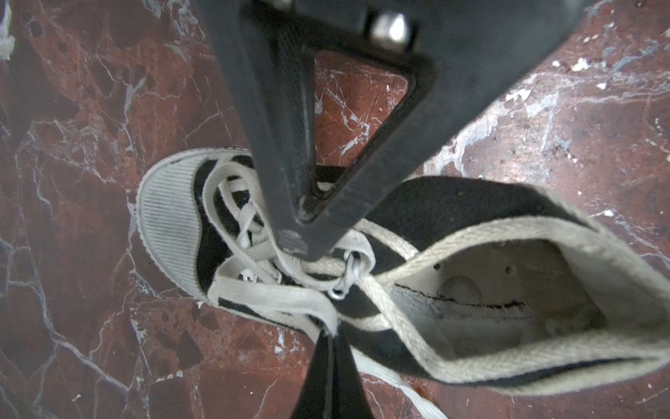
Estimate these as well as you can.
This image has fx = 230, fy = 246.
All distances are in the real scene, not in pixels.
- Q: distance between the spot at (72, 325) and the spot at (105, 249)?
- 0.078 m.
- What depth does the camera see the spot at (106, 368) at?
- 0.202 m.
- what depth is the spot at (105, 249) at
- 0.189 m.
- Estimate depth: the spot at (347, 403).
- 0.060 m.
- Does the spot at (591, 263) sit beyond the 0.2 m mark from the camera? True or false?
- False.
